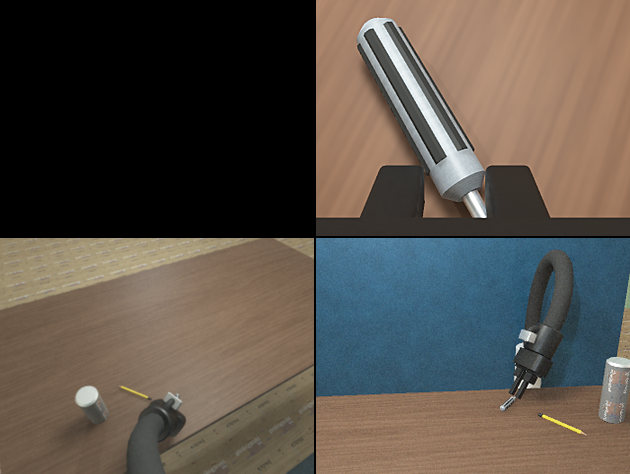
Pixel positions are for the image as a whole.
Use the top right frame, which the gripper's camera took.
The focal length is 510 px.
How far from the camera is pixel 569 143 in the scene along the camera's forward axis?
0.148 meters

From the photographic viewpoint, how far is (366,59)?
148mm

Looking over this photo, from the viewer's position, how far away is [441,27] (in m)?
0.162

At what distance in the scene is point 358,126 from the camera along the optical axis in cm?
15.1

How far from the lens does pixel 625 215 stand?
0.463ft

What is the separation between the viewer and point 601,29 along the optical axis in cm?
16.1
